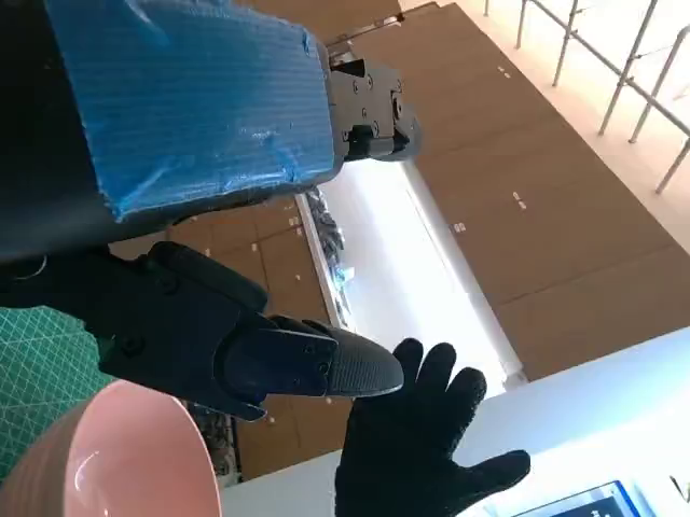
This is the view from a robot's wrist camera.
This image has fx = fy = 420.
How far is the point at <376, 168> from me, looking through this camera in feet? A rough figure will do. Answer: The depth is 9 ft.
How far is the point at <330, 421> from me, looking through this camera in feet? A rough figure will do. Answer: The depth is 6 ft.
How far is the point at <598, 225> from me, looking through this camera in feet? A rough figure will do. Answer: The depth is 7 ft.
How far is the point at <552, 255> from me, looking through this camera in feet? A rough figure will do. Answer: The depth is 7 ft.
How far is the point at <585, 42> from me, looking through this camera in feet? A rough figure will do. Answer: The depth is 9 ft.
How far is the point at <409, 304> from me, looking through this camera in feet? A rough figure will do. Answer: The depth is 7 ft.
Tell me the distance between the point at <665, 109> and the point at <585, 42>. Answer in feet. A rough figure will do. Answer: Just about 2 ft.
